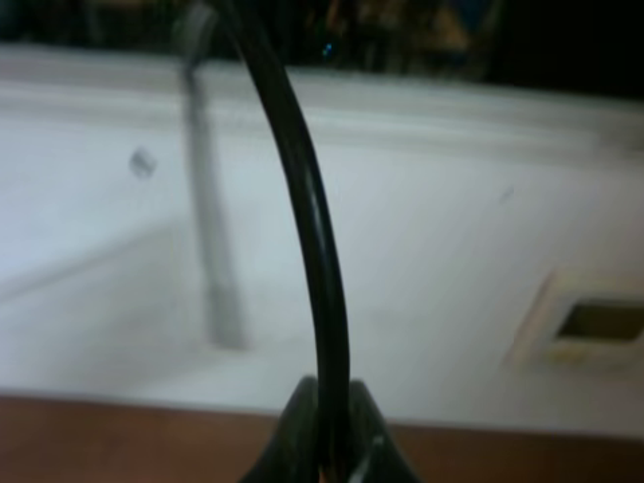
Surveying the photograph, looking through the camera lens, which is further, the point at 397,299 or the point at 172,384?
the point at 172,384

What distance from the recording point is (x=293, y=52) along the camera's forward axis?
1.224 ft

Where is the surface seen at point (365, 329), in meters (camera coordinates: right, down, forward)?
(0.045, 0.089, 0.441)

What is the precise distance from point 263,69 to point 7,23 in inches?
15.60

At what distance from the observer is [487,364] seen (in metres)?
0.466

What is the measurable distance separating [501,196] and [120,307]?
373 mm

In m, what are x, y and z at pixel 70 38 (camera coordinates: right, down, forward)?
(-0.205, -0.166, 0.360)

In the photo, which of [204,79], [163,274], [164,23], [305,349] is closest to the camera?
[204,79]

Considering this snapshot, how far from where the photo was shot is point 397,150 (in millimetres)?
323

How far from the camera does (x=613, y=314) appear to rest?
394 millimetres

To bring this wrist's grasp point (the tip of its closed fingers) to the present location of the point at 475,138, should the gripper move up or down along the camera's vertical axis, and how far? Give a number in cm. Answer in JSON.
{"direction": "up", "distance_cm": 11.1}

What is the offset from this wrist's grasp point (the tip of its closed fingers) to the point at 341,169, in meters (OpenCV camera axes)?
(0.012, -0.089, 0.239)

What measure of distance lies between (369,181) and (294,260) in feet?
0.337

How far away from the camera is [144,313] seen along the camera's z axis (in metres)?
0.445

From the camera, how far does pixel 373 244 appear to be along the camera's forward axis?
37.4 centimetres

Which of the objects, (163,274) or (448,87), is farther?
(163,274)

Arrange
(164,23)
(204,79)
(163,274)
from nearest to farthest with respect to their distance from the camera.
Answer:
(204,79)
(164,23)
(163,274)

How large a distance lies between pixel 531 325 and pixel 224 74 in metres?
0.355

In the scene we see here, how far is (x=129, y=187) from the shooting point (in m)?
0.353

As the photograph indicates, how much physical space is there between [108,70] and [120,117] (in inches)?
1.57

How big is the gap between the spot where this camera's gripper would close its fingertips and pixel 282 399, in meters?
0.462

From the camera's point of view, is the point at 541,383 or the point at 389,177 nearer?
the point at 389,177

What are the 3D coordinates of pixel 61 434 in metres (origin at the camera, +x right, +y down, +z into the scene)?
(-0.296, 0.219, 0.503)

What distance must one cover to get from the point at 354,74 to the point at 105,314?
0.339m

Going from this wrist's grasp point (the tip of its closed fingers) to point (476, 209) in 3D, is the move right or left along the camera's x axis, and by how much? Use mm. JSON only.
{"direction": "right", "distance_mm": 121}

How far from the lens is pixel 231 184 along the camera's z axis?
13.63 inches

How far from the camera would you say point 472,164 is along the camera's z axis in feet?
1.065
